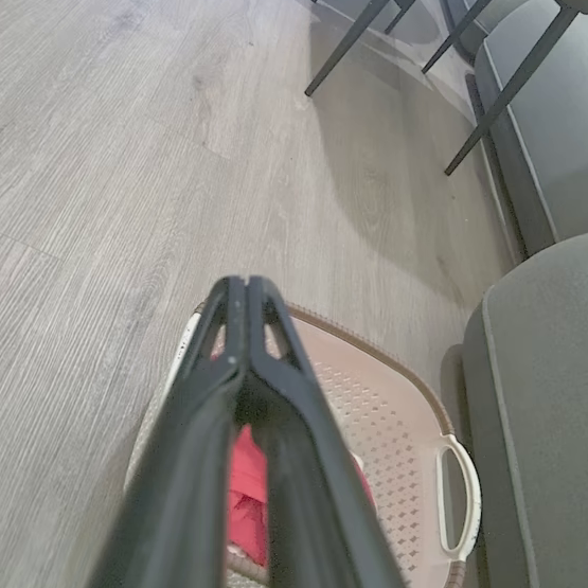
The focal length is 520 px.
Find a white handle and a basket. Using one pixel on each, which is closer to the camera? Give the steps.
White handle: pixel (446, 445), depth ≈ 50.3 cm
Basket: pixel (390, 413), depth ≈ 55.5 cm
Comparison: 50.3 < 55.5
Closer: white handle
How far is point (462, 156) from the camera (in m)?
1.173
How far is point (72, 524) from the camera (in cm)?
44.3
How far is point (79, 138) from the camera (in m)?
0.718
